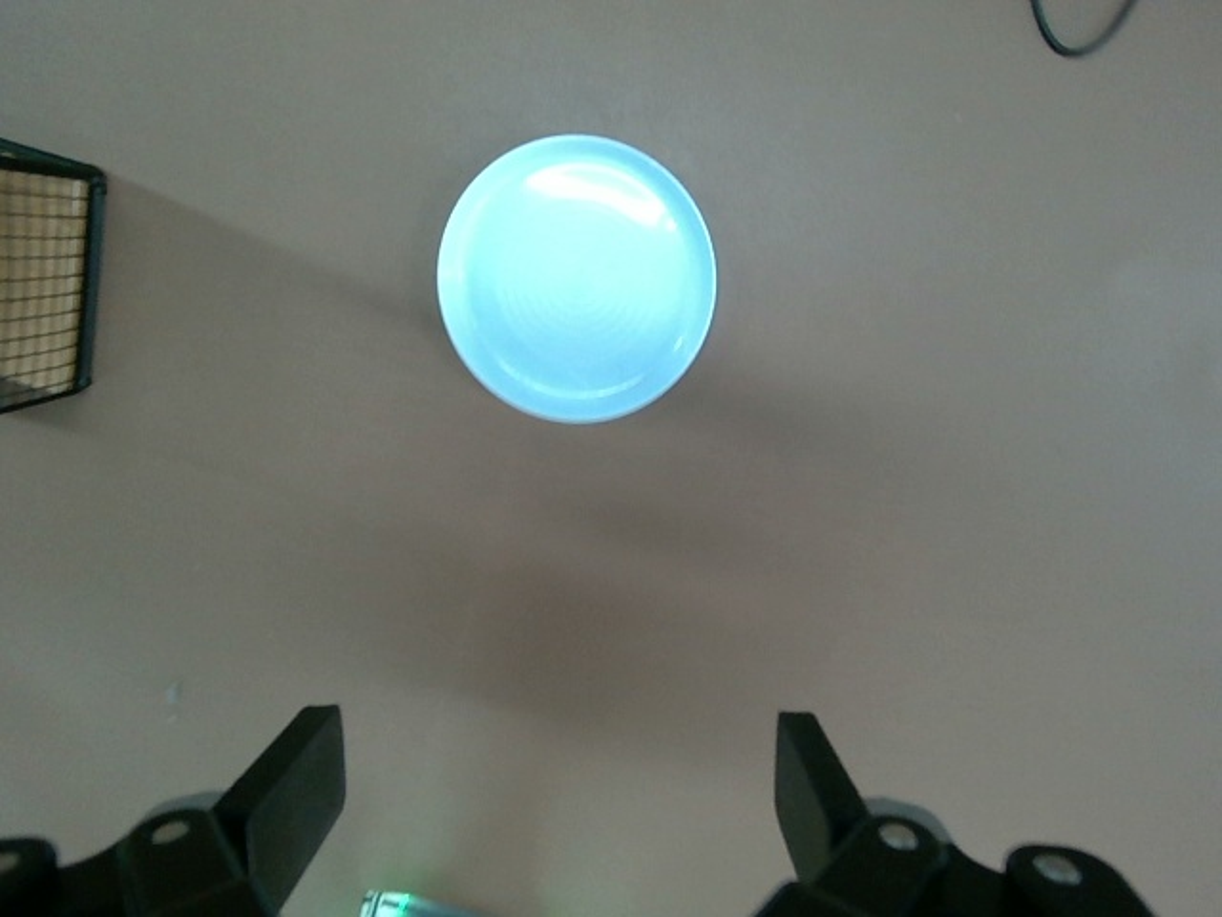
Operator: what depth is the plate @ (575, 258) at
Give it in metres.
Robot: 0.497 m.
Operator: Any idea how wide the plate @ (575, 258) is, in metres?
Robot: 0.185 m.
